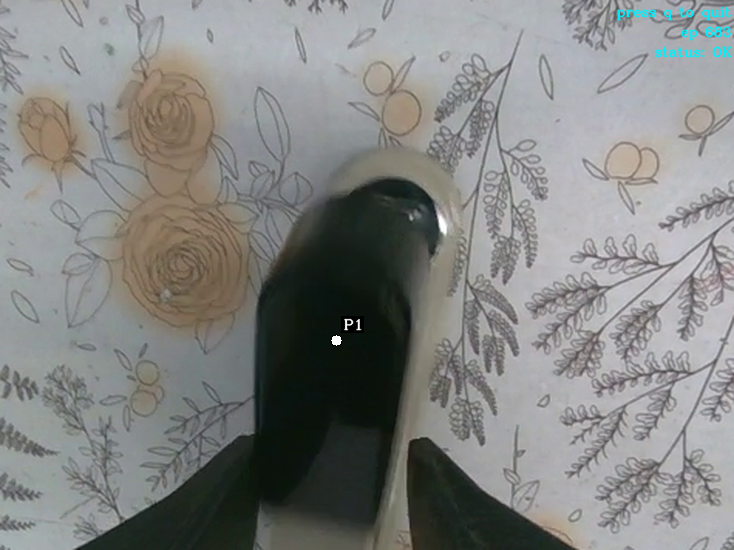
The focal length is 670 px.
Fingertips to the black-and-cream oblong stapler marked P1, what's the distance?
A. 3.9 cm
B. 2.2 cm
A
